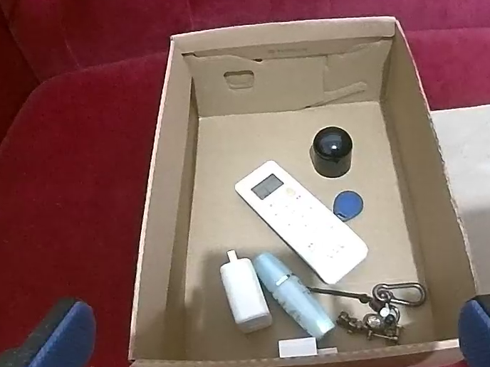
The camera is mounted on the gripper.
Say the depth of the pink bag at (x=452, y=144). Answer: no pink bag in view
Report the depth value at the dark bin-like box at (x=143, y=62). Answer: can't see any dark bin-like box
Where in the image do you see the blue key fob, and how far from the camera (in inches)? Answer: (x=347, y=204), 15.9 inches
Point to a white remote, then give the depth in inches. Answer: (x=300, y=220), 14.9 inches
Where in the image do you see the open cardboard box, and how far from the camera (in inches)? Answer: (x=167, y=181), 13.1 inches
